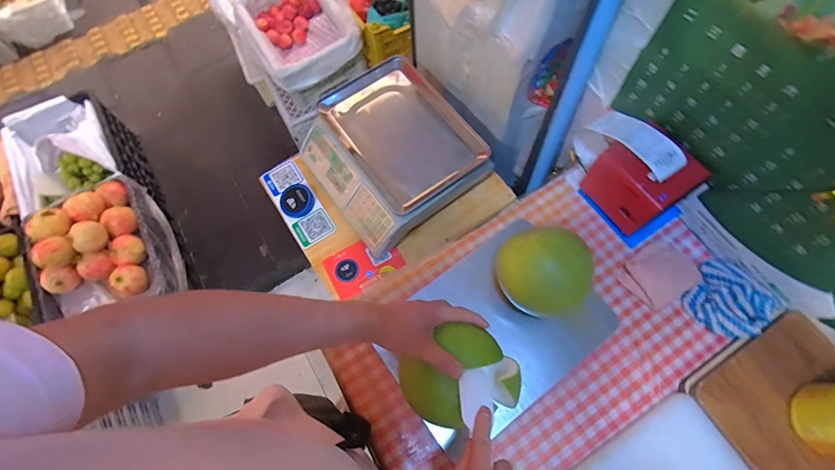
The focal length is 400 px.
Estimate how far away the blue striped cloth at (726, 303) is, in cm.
61.1
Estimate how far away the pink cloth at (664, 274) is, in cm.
64.6
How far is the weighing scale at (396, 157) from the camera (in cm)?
85.9
